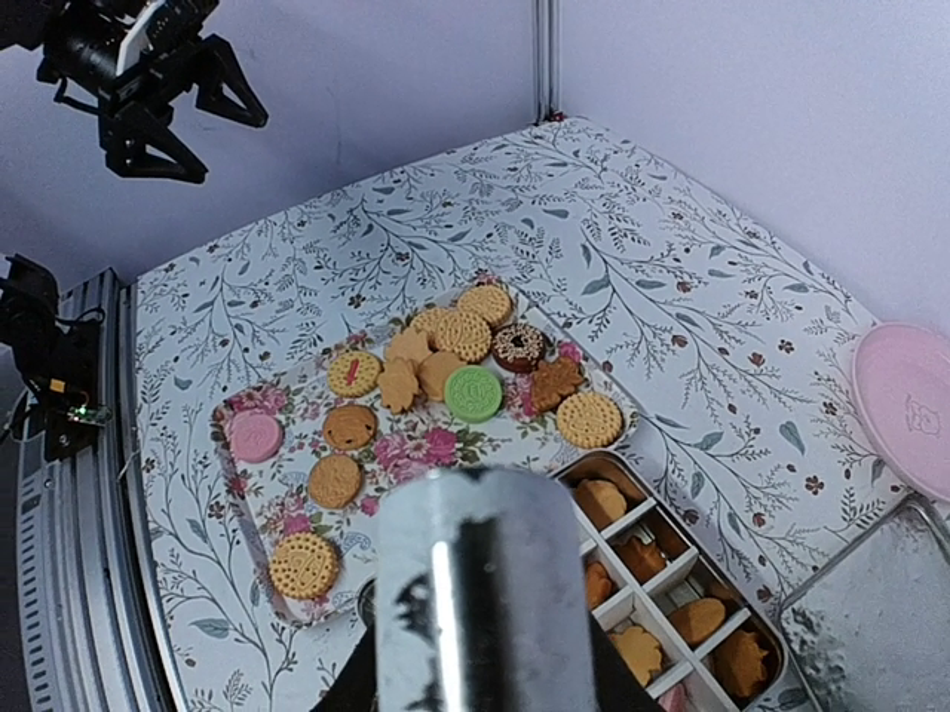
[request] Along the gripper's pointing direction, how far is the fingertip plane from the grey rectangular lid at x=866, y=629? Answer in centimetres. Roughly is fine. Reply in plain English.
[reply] 7 cm or so.
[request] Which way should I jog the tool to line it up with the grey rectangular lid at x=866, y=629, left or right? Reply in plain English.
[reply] Pretty sure it's right.
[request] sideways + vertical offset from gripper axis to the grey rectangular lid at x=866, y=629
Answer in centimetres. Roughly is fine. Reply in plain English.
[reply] Move the gripper 27 cm to the right and 19 cm down.
